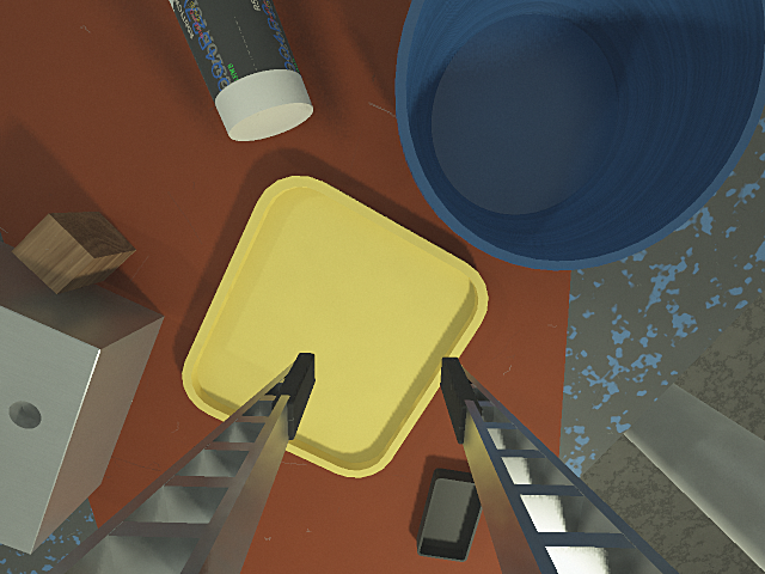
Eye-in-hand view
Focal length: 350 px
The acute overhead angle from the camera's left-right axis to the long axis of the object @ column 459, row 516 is 80°.
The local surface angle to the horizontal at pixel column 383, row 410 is 0°.
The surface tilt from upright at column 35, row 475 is 90°.
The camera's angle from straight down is 14°.
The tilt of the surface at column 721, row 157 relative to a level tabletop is 87°.
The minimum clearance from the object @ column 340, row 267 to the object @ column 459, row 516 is 3.6 centimeters.
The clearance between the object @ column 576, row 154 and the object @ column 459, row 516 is 16.9 centimeters.
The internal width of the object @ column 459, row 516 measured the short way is 3.5 centimeters.
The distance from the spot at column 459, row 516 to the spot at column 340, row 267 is 20.9 centimeters.
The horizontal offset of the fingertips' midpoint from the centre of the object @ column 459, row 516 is 16.4 centimeters.
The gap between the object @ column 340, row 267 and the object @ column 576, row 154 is 2.2 centimeters.
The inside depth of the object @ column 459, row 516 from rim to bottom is 0.8 centimeters.
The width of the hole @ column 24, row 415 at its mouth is 1.7 centimeters.
